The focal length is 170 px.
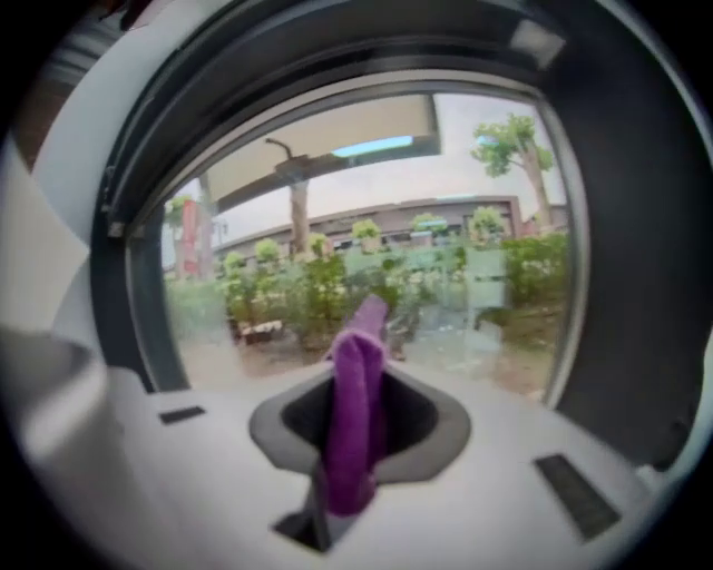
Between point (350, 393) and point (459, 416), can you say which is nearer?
point (459, 416)

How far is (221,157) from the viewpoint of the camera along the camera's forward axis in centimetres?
13.6

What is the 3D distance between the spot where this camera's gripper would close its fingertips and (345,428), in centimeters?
4.2

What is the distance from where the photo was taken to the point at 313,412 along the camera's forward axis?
7.0 centimetres

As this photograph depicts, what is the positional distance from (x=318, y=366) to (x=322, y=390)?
0.057ft

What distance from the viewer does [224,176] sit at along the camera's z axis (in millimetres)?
143

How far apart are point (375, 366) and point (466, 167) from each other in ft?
0.51

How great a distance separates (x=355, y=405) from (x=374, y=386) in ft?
0.05

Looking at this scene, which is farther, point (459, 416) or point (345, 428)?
point (345, 428)

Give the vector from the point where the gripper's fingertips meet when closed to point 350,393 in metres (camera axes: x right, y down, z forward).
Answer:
(0.003, 0.007, -0.026)

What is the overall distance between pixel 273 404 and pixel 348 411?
0.142ft

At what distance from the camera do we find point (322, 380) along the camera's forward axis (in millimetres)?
78

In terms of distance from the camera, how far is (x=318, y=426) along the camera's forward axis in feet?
0.24

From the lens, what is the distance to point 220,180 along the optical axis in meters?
0.14

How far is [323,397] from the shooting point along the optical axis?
7.8 centimetres

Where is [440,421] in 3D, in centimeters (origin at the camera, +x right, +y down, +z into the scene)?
(2.7, 4.7, 4.3)

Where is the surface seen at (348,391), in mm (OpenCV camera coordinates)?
(-6, 59, 81)

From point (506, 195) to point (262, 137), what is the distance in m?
0.23

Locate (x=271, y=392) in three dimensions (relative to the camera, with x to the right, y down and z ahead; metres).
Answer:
(-0.038, 0.048, 0.060)

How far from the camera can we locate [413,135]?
0.347 ft

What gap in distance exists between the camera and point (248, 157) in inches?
5.27

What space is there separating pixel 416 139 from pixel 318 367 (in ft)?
0.59
